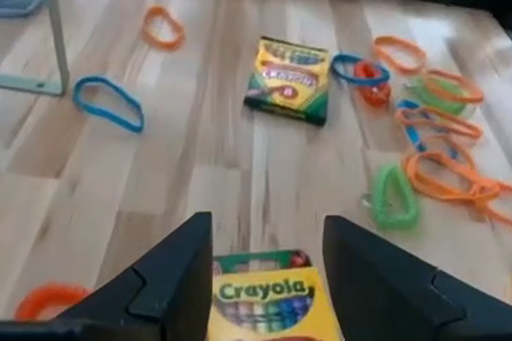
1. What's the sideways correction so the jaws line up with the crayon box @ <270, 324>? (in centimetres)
1.2 cm to the right
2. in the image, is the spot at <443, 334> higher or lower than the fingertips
lower
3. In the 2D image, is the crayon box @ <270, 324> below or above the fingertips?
below
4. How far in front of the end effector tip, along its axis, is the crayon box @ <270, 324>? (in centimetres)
9.9 cm
